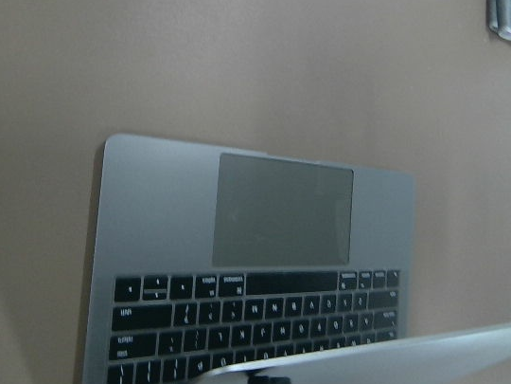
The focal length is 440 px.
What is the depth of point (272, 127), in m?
0.36
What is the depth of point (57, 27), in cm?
28.2
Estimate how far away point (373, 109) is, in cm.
42.5
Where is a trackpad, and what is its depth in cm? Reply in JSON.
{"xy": [281, 218], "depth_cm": 35.7}
